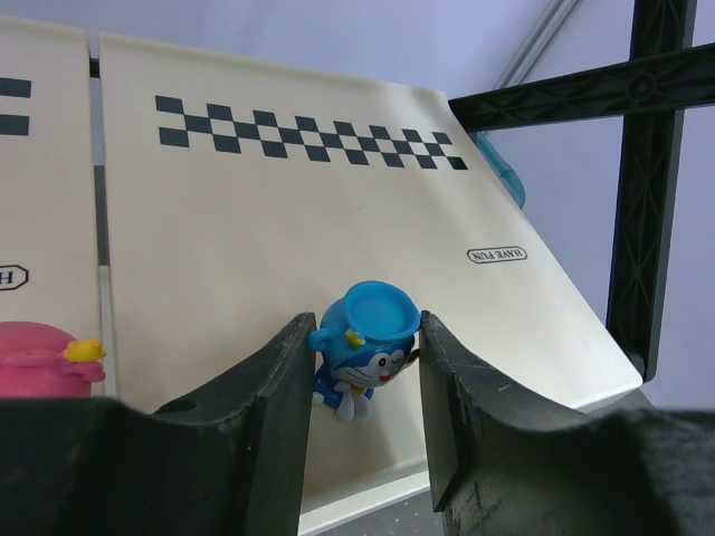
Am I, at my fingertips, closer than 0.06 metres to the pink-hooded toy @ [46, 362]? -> no
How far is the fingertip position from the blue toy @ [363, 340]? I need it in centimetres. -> 3.0 centimetres
